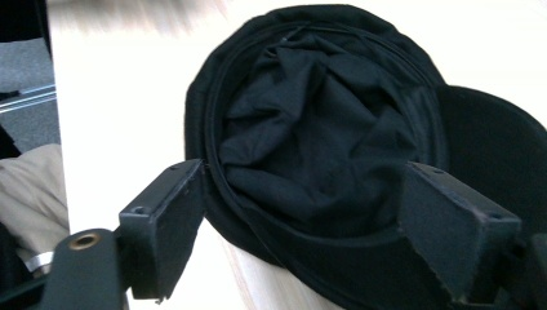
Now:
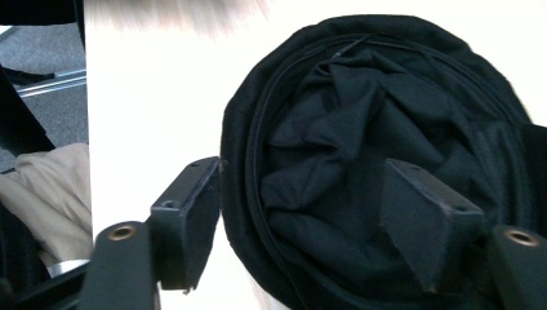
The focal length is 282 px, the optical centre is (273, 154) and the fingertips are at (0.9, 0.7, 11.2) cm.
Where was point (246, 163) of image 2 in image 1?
[205, 131]
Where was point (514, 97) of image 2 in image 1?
[432, 66]
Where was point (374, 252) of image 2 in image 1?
[318, 193]
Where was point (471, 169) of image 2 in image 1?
[398, 125]
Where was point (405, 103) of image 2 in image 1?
[343, 77]
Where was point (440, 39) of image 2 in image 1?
[371, 23]
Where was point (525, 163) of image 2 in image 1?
[441, 117]
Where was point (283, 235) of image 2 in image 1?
[237, 186]
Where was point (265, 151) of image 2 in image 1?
[223, 124]
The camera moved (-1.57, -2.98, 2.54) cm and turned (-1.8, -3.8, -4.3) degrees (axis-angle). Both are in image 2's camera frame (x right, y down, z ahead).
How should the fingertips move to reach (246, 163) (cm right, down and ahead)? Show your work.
In image 1: (205, 131)
Lens distortion: small
Corrected for the turn = (205, 131) rotated by (1.8, 3.8, 4.3) degrees = (227, 118)
Parallax in y = 118 − 163 = -45 px
Pixels from centre = 118 − 154 = -36 px
Depth = (focal length × move down − pixels from centre × move ahead) / parallax = (282 × (-2.98) − (-36) × 2.54) / (-45) = (-840.36 − (-91.44)) / (-45) = -748.92 / (-45) = 16.6 cm
Right of the camera = (x − centre x) × depth / focal length = (246 − 273) × 16.6 / 282 = -1.6 cm
Down from the camera = (y − centre y) × depth / focal length = (163 − 154) × 16.6 / 282 = 0.5 cm
Offset = (right, down, depth) − fingertips = (-1.6, 0.5, 16.6) − (0.9, 0.7, 11.2) = (-2.5, -0.2, 5.4) cm
Between the fingers? no
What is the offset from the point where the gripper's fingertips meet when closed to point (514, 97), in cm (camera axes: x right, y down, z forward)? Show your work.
In image 1: (432, 66)
Lens distortion: small
Corrected for the turn = (432, 66) rotated by (1.8, 3.8, 4.3) degrees = (466, 66)
Parallax in x = 466 − 514 = -48 px
Pixels from centre = 466 − 273 = 193 px
Depth = (focal length × move right − pixels from centre × move ahead) / parallax = (282 × (-1.57) − 193 × 2.54) / (-48) = (-442.74 − 490.22) / (-48) = -932.96 / (-48) = 19.4 cm
Right of the camera ≈ 16.8 cm
Down from the camera ≈ -4.0 cm
Offset = (right, down, depth) − fingertips = (16.8, -4.0, 19.4) − (0.9, 0.7, 11.2) = (15.9, -4.7, 8.2) cm
Between the fingers? no
